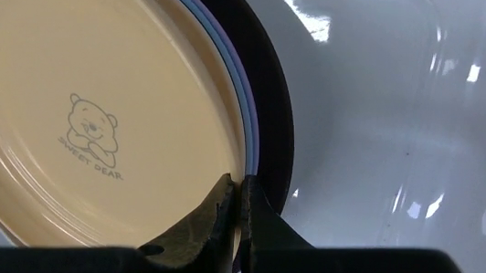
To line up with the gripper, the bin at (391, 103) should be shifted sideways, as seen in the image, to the left.
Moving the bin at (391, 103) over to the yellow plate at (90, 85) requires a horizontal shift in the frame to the left.
